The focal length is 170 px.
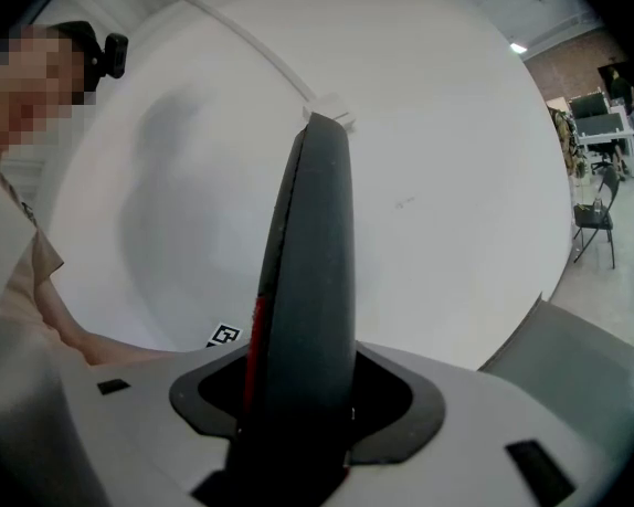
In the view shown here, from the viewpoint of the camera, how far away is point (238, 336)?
412 mm

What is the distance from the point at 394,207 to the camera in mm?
386

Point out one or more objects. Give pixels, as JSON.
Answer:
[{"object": "floor nozzle", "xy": [312, 255]}]

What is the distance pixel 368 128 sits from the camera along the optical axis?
13.65 inches

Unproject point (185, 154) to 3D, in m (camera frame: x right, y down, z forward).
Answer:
(-0.330, -0.257, 0.320)

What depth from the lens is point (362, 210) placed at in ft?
1.253

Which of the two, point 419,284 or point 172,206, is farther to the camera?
point 419,284

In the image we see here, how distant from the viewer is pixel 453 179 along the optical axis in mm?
385

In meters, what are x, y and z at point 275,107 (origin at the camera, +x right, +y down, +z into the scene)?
(-0.095, -0.349, 0.321)

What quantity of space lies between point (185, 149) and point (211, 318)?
45.8 cm

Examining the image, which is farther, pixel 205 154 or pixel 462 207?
pixel 462 207

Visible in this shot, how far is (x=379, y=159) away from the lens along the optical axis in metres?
0.363

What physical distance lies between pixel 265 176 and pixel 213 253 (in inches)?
8.83

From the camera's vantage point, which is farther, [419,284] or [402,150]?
[419,284]

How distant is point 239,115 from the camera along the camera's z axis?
0.317 meters

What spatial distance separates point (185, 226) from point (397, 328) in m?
0.657

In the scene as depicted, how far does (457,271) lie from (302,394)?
58.7 centimetres

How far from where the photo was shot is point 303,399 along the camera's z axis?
62 millimetres
